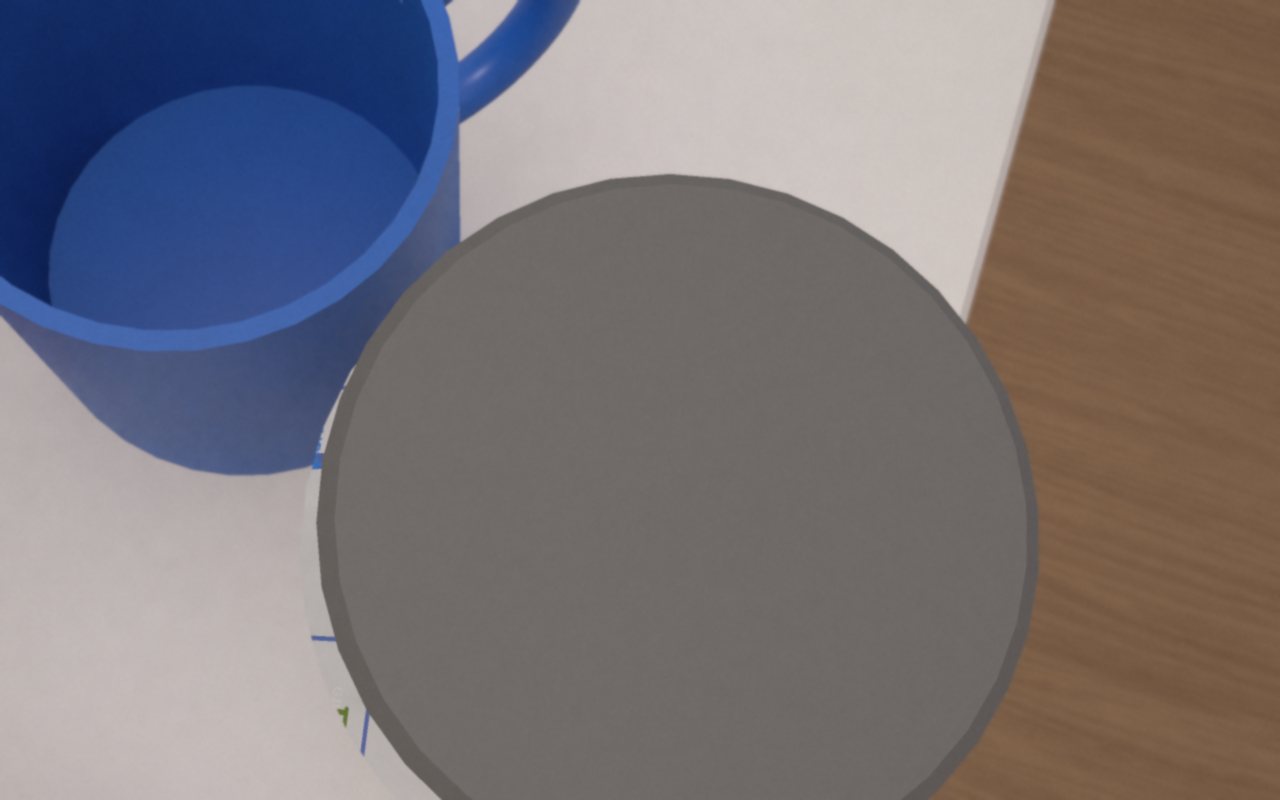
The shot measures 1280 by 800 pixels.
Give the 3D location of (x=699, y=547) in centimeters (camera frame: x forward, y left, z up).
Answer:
(17.2, -0.6, -1.5)

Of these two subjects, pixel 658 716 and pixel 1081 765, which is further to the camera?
pixel 1081 765

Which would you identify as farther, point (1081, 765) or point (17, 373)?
point (1081, 765)

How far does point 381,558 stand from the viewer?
6.61 inches

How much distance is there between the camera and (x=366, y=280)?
0.234 meters

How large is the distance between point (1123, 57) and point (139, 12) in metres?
1.015

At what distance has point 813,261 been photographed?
18.1 cm

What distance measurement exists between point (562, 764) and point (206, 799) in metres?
0.153

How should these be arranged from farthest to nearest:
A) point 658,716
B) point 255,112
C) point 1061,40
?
point 1061,40, point 255,112, point 658,716

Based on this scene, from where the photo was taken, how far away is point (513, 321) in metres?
0.175

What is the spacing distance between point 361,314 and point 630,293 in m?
0.079

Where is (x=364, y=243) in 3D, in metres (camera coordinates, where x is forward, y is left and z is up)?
(0.320, 0.053, 0.030)

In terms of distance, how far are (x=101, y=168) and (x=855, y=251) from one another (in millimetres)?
189

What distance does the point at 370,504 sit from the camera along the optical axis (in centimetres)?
16.9

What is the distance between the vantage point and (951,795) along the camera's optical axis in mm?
1048

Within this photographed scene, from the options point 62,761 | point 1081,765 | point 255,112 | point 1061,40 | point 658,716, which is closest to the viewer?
point 658,716

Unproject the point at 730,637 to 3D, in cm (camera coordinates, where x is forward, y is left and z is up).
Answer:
(17.0, -0.9, -2.4)

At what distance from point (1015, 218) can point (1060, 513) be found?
208mm

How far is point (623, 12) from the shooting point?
0.342 meters

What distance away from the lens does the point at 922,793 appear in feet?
0.554

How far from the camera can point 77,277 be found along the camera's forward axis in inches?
12.32

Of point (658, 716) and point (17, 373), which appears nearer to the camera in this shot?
point (658, 716)

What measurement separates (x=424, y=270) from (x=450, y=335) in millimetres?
87
